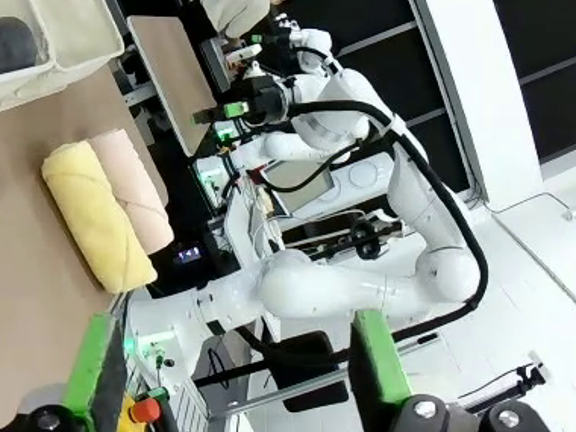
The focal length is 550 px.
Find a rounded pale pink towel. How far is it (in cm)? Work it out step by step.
Location: (132, 185)
Edge pixels: (106, 134), (162, 247)
Span in the image = √((162 − 106)² + (247 − 134)²) = 126 px
Physical span ≈ 20.5 cm
Distance from the camera = focal length × physical span ÷ span in the image = 550 × 20.5 ÷ 126 = 89.5 cm
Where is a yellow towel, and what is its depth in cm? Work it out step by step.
Location: (99, 223)
Edge pixels: (59, 147), (132, 289)
Span in the image = √((132 − 59)² + (289 − 147)²) = 160 px
Physical span ≈ 21.3 cm
Distance from the camera = focal length × physical span ÷ span in the image = 550 × 21.3 ÷ 160 = 73.2 cm
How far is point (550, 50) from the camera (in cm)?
392.2
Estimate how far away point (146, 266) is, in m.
0.753
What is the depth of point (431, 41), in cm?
404.3
